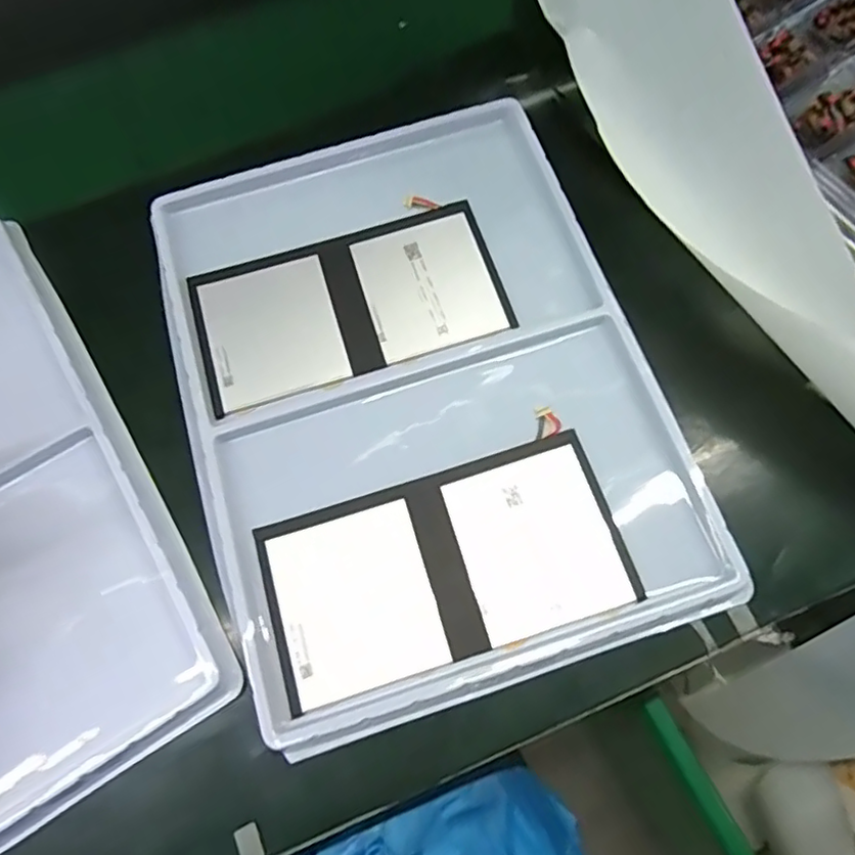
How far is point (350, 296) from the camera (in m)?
0.363
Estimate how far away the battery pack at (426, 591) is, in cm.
31.3
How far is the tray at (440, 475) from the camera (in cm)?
34.4
